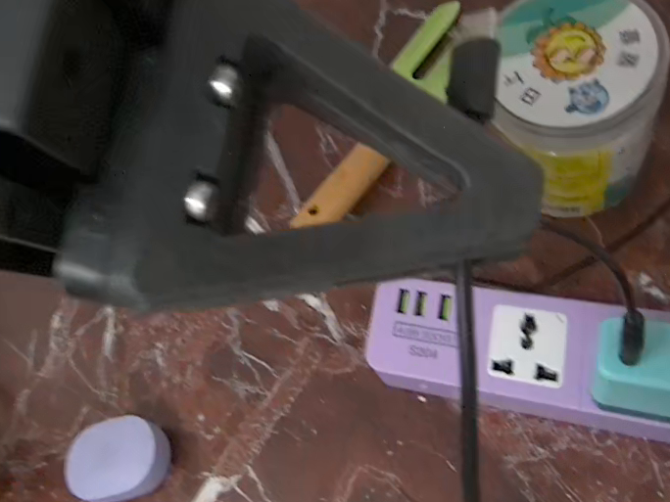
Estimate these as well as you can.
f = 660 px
Estimate the real-world distance between the bluetooth headset at (119, 460) and the teal charger at (652, 367). Report lengths in cm. Digits only.
27.6

If you stretched a string from the purple power strip at (540, 359) straight to the round jar at (579, 80), how long would it be in cm? Digits only.
12.4

how long the bluetooth headset at (119, 460) is in cm? Digits only.
6.5

